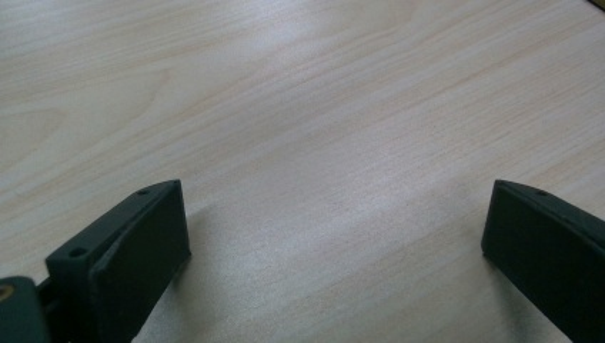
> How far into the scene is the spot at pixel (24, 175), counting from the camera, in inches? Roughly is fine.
5
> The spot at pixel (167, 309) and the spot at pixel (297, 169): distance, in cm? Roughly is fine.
7
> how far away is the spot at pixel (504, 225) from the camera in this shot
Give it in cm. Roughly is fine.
8
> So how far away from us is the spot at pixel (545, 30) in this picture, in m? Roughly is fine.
0.15
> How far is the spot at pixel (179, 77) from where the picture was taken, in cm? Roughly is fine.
14
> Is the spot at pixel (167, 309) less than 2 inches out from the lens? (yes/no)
No
